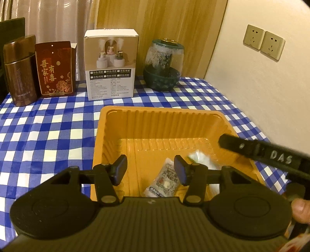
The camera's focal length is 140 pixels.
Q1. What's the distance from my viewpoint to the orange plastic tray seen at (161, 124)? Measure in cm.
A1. about 29.5 centimeters

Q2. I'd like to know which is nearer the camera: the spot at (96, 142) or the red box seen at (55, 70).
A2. the spot at (96, 142)

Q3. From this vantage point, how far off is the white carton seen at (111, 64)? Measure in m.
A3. about 0.329 meters

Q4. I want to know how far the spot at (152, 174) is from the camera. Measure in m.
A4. about 0.244 meters

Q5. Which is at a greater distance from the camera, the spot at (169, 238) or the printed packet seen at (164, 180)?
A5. the printed packet seen at (164, 180)

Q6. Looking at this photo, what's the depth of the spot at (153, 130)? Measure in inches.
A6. about 11.7 inches

